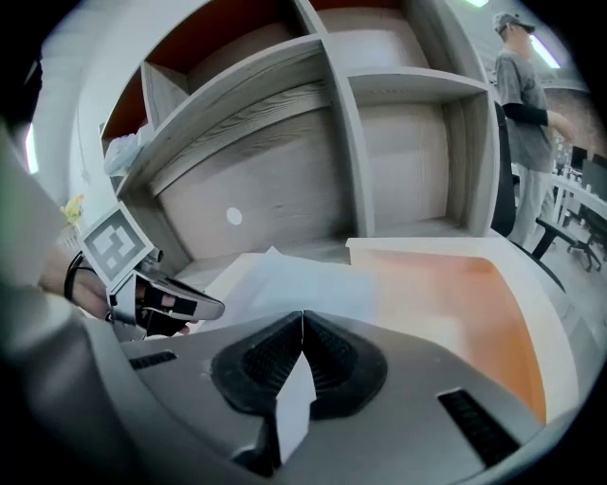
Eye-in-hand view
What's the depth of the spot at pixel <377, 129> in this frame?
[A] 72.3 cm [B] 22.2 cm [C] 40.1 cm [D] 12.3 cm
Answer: B
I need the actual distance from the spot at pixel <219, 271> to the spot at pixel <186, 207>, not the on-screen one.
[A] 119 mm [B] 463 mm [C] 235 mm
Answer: C
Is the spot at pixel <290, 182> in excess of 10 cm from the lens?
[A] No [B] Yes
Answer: B
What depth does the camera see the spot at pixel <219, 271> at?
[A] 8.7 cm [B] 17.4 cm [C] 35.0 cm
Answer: C
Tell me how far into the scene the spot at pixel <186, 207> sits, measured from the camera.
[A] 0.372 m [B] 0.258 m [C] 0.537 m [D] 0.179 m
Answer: A
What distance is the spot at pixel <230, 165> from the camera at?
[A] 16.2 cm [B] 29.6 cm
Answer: B
